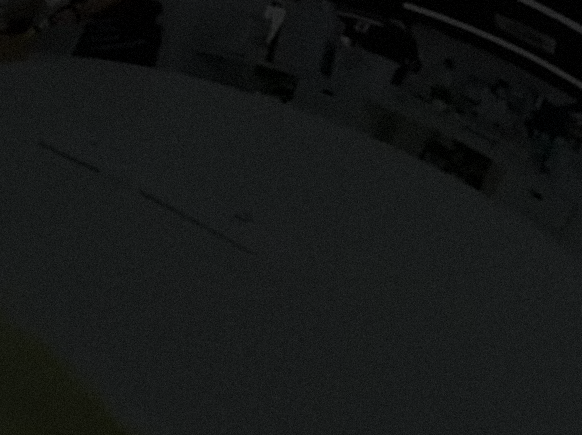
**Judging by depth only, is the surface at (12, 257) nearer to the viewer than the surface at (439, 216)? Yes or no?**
Yes

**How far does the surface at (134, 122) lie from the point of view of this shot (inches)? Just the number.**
19.8

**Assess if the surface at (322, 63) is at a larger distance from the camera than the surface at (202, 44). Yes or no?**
No

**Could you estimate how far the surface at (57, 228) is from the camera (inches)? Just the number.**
9.5

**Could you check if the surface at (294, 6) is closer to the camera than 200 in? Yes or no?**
Yes

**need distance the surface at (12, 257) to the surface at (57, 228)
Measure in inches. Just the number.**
1.7

